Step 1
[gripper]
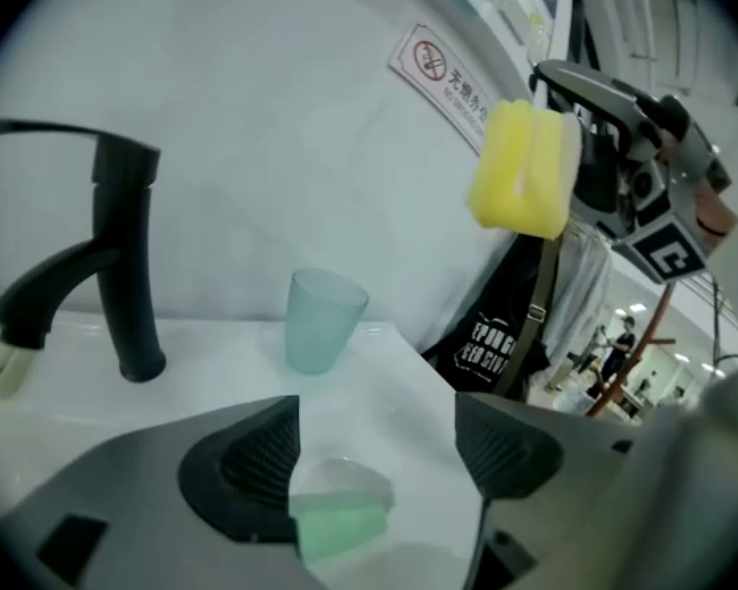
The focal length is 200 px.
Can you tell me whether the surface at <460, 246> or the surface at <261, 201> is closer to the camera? the surface at <261, 201>
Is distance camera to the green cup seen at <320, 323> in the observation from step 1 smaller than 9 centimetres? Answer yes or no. no
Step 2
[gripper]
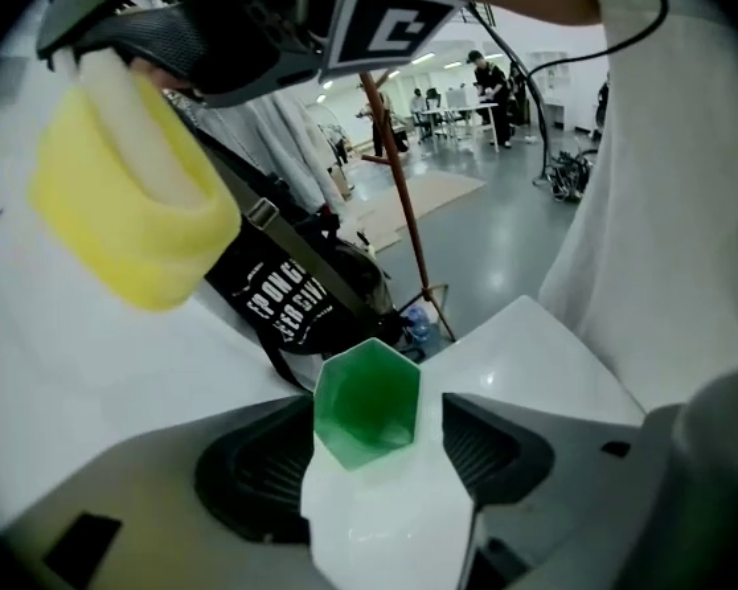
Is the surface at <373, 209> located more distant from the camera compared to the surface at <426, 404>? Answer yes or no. yes
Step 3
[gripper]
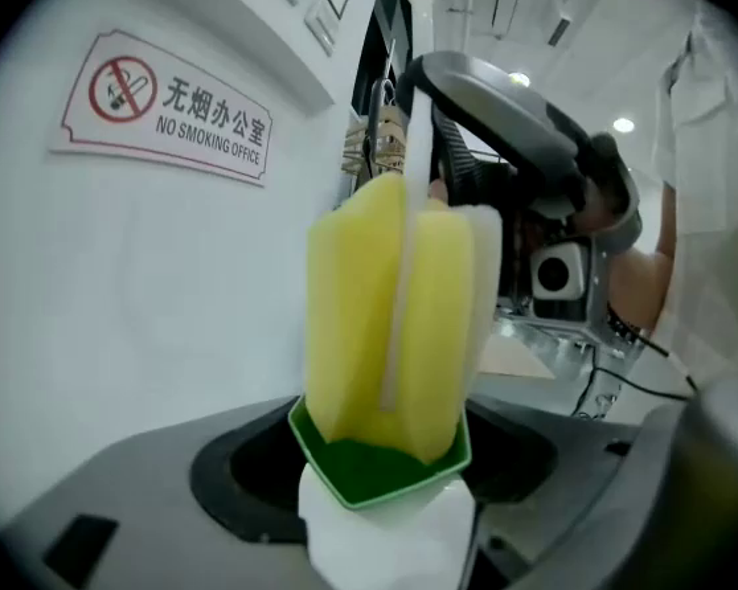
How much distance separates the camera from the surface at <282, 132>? roughly 24.9 centimetres
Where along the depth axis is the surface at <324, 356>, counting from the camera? roughly 6.6 centimetres
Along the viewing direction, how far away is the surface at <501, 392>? roughly 135.3 centimetres
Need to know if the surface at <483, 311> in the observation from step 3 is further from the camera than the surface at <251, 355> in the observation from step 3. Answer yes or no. no
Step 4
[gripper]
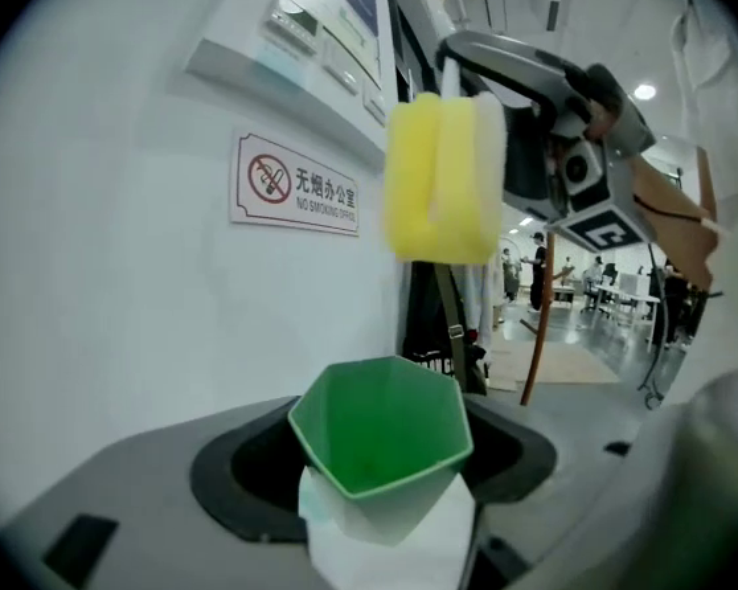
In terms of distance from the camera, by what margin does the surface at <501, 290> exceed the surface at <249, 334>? roughly 82.5 centimetres
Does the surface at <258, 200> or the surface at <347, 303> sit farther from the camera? the surface at <347, 303>
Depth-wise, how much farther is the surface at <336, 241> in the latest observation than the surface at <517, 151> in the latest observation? roughly 23.7 centimetres
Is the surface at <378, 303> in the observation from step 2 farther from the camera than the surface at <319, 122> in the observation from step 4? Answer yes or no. yes
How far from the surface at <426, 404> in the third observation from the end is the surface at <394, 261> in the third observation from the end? roughly 132.6 centimetres
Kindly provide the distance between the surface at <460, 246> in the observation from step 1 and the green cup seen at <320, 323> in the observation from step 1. roughly 34.5 centimetres
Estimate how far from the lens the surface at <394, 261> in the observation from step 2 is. roughly 143.5 centimetres
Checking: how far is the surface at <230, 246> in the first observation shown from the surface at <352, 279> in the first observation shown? roughly 17.2 centimetres
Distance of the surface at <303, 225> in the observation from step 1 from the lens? roughly 23.1 centimetres
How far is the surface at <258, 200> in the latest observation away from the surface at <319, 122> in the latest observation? roughly 17.8 centimetres
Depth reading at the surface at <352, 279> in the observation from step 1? roughly 30.5 centimetres
